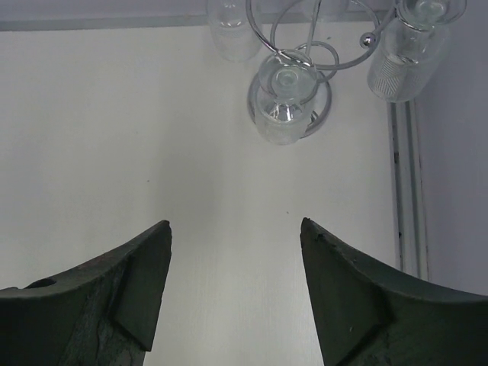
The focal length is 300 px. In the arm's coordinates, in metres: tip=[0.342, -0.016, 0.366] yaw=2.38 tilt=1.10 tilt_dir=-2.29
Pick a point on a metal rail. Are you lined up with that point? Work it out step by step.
Metal rail: pixel (404, 191)
Where the gripper would land if lowered straight down: (254, 245)
Error right in the image ≈ 0.246 m
Error up in the image ≈ 0.088 m
Image right, in the arm's axes = (cos(yaw), sin(yaw)) = (cos(2.38), sin(2.38)) = (-0.724, 0.690)
Image up, in the arm's axes = (-sin(yaw), cos(yaw)) = (-0.690, -0.724)
Move = error right · image right + error up · image up = 0.246 · (-0.724, 0.690) + 0.088 · (-0.690, -0.724) = (-0.239, 0.106) m
New position = tip + move = (0.342, -0.016) + (-0.239, 0.106) = (0.103, 0.090) m
Distance to move = √((-0.239)² + 0.106²) = 0.261 m
Lined up (within 0.02 m)? 0.261 ≥ 0.02, so no
